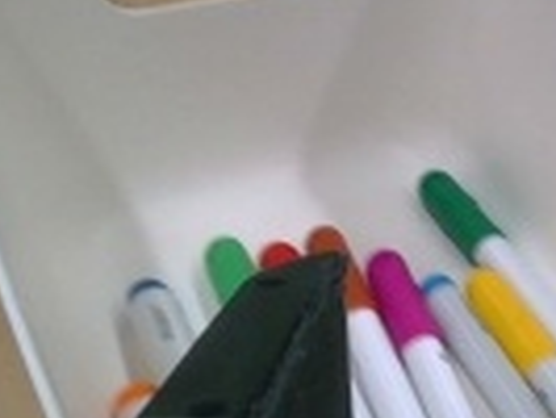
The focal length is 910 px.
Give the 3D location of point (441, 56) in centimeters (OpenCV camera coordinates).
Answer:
(6.4, -6.1, 35.8)

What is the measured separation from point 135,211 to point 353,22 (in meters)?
0.110

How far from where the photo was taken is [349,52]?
14.43 inches

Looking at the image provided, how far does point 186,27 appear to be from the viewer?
0.338m

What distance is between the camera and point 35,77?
32.6cm

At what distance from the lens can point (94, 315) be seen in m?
0.334

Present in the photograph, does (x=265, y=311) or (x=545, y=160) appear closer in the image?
(x=265, y=311)

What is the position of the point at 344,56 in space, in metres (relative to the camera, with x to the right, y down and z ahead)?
(0.027, -0.060, 0.367)

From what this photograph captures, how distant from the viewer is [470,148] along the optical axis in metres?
0.370

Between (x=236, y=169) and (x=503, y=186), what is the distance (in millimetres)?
107

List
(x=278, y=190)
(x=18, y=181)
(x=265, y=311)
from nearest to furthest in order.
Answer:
1. (x=265, y=311)
2. (x=18, y=181)
3. (x=278, y=190)

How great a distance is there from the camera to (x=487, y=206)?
0.365 m

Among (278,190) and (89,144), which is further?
(278,190)

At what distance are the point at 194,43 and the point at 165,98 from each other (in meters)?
0.024

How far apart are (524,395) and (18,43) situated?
0.197 metres

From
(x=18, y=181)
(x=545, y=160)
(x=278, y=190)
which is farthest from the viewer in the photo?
(x=278, y=190)

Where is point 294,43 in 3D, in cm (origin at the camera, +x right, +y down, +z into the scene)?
(0.8, -6.2, 35.7)

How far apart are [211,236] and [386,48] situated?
3.95 inches

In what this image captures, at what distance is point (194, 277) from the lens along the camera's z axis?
1.168ft

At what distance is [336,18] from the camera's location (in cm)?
35.5

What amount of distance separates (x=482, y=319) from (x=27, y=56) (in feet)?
0.565

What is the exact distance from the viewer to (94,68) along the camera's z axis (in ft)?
1.102
